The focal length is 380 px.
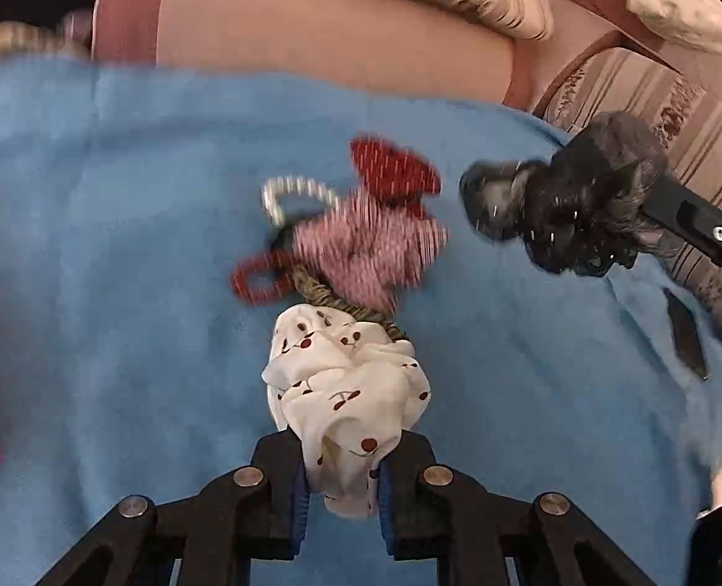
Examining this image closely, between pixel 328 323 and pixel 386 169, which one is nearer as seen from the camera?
pixel 328 323

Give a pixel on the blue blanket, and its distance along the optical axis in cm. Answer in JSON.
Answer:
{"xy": [99, 324], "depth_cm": 15.7}

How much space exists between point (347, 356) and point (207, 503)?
0.06 m

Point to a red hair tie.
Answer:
(258, 277)

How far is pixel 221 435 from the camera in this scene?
0.494 ft

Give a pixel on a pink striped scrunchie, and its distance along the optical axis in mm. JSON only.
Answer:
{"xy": [371, 250], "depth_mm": 222}

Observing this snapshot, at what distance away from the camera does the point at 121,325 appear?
6.40 inches

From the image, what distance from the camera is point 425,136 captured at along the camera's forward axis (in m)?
0.44

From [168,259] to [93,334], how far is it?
0.06 m

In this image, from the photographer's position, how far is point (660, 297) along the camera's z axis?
0.42m

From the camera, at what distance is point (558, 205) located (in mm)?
116

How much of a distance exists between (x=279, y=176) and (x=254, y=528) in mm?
263

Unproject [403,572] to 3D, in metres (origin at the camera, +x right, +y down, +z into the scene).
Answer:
(0.020, 0.121, 0.132)

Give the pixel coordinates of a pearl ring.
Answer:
(295, 197)

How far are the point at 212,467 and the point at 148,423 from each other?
0.112 feet

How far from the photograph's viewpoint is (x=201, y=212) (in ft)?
0.75

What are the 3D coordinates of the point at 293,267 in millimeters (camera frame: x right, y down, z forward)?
(-40, -15, 220)

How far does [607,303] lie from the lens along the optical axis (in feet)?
1.12

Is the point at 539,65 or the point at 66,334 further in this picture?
the point at 539,65

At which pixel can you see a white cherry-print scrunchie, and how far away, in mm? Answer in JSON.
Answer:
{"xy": [347, 386], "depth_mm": 90}

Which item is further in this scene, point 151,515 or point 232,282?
point 232,282

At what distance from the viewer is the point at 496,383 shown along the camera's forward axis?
0.23 meters

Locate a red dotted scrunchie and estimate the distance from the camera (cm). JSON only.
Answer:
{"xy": [393, 170], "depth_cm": 24.9}
